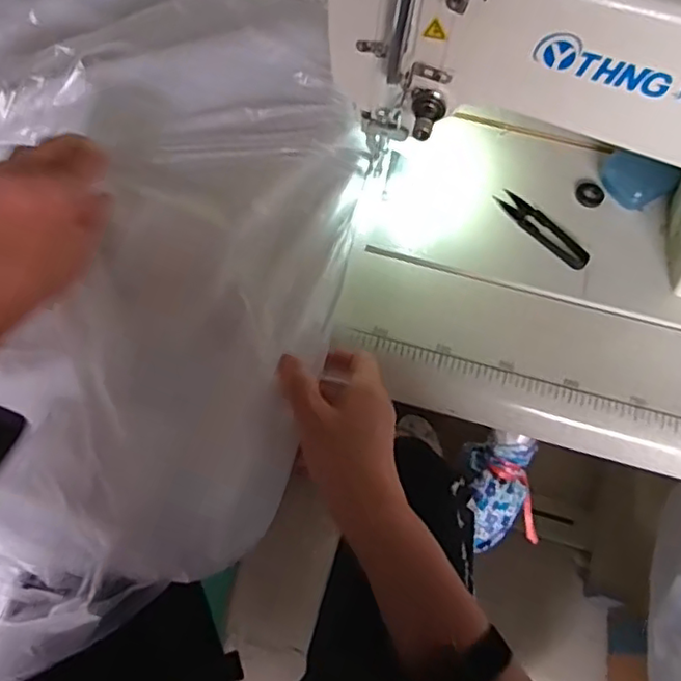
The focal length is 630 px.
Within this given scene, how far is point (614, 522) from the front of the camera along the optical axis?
115.0cm

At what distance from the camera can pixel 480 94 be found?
0.43 meters

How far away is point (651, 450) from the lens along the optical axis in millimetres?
488

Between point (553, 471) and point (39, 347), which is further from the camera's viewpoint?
point (553, 471)

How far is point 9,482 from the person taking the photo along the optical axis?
1.526 feet

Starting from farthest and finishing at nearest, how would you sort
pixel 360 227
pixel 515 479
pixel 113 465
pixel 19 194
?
pixel 515 479
pixel 360 227
pixel 113 465
pixel 19 194

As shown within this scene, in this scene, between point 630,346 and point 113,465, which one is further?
point 630,346

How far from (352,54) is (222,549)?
0.36 meters

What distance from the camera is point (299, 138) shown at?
1.811 ft

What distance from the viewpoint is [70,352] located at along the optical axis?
1.547 feet

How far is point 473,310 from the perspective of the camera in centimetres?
50.9

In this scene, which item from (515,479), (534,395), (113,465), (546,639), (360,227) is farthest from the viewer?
(546,639)

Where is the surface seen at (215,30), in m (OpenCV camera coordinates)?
(-0.114, -0.284, 0.577)

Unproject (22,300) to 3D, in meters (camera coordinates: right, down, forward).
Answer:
(-0.185, -0.023, 0.366)

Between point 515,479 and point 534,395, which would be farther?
point 515,479

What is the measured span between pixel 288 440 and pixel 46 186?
0.23 metres

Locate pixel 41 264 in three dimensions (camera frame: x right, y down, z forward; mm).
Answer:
(-174, -44, 365)

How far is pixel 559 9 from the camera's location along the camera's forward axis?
0.37 meters

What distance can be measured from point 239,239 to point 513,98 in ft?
0.73

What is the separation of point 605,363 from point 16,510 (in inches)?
18.21

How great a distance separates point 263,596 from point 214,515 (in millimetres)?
748

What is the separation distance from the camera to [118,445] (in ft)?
1.45

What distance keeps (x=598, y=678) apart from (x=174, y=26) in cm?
114.7
